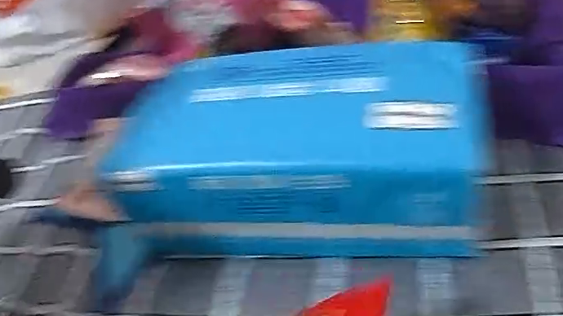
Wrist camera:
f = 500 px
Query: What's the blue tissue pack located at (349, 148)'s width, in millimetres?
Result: 94 millimetres wide.
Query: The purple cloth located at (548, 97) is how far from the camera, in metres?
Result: The camera is 0.23 metres from the purple cloth located at (548, 97).
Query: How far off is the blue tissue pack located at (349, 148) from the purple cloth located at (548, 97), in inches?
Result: Looks like 5 inches.
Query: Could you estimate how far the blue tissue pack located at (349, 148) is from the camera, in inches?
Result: It's about 7 inches away.
